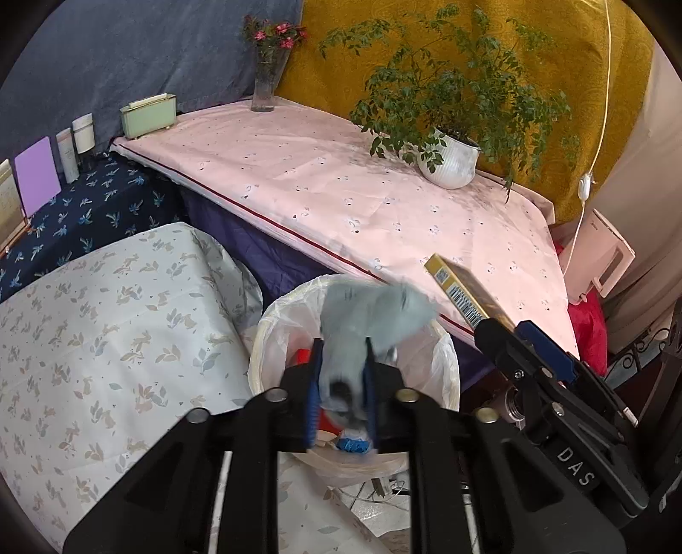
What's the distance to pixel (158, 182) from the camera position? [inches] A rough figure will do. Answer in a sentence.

The distance between the lens and pixel (158, 182) is 23 inches.

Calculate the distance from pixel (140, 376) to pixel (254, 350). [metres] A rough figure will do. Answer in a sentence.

The real-world distance between pixel (140, 376) and pixel (254, 350) is approximately 0.14 metres.

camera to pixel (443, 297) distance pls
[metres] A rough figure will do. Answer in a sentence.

Looking through the camera, pixel (443, 297) is about 0.34 metres away.

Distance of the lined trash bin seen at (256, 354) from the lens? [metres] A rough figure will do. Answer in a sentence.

The estimated depth of the lined trash bin seen at (256, 354) from the camera is 0.26 metres.

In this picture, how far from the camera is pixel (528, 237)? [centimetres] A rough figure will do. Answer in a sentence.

In camera coordinates, pixel (528, 237) has a depth of 56 centimetres.

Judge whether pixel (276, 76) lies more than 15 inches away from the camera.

yes

